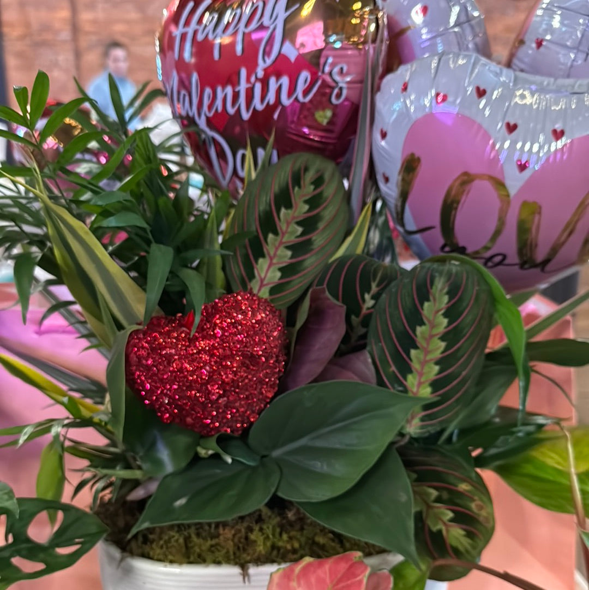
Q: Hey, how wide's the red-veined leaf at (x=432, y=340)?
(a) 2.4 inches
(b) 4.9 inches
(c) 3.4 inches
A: a
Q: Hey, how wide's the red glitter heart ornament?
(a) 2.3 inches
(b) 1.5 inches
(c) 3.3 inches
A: c
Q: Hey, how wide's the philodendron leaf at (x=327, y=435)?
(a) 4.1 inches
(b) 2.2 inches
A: b
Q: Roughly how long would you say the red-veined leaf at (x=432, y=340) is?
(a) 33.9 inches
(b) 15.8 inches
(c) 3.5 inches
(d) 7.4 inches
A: c
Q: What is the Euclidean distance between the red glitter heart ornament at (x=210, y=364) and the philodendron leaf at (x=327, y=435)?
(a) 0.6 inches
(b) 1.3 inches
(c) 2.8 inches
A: c
